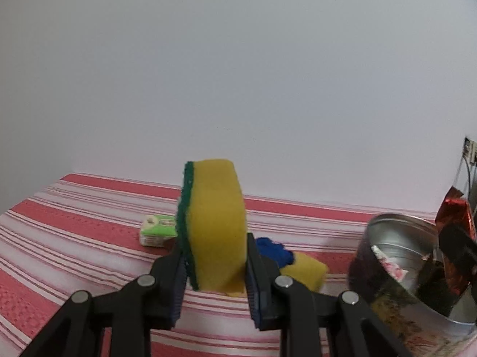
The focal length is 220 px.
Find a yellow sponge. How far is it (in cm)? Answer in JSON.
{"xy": [216, 221], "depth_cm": 9.0}
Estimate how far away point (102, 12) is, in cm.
34.3
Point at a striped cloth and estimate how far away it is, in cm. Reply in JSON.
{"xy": [40, 262], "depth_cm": 20.1}
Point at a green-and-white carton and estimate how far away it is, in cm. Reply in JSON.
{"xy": [158, 231], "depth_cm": 27.2}
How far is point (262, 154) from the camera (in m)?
0.467
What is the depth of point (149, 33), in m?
0.372
